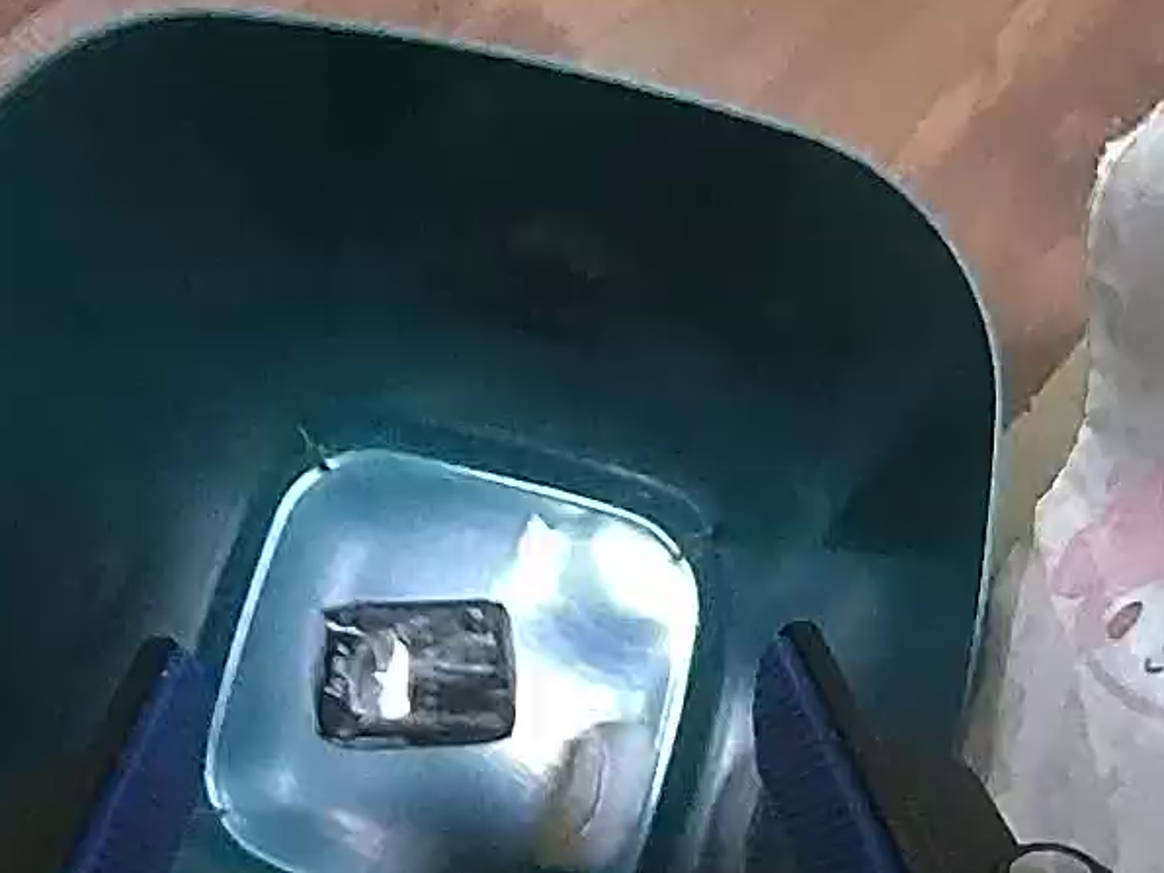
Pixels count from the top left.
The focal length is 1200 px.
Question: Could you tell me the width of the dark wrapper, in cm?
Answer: Around 8 cm.

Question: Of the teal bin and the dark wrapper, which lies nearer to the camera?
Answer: The teal bin.

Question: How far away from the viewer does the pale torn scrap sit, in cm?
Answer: Around 45 cm.

